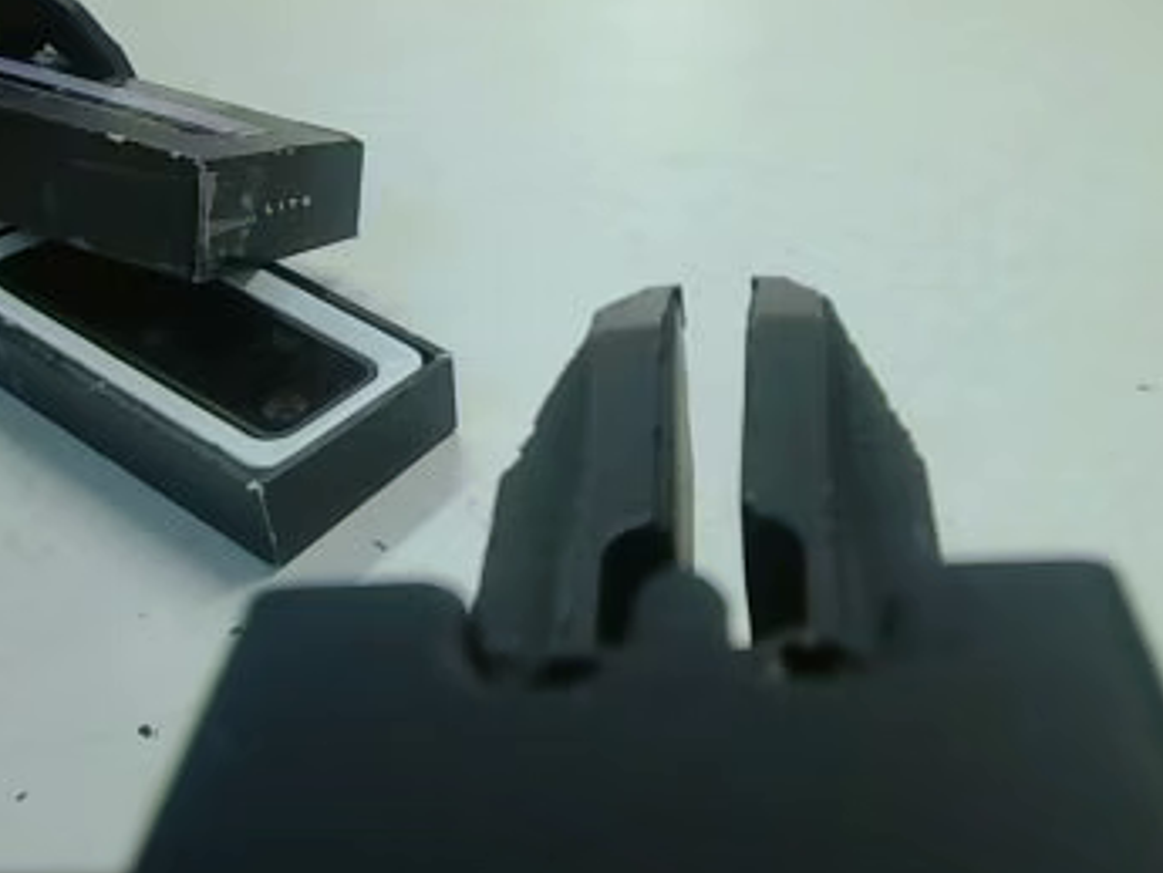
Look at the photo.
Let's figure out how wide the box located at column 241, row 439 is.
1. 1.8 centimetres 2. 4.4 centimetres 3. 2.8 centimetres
2. 4.4 centimetres
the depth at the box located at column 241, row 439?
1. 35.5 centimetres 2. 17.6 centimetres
2. 17.6 centimetres
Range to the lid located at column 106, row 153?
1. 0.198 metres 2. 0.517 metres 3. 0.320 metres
1. 0.198 metres
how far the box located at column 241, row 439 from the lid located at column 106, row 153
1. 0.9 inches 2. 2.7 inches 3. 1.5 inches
2. 2.7 inches
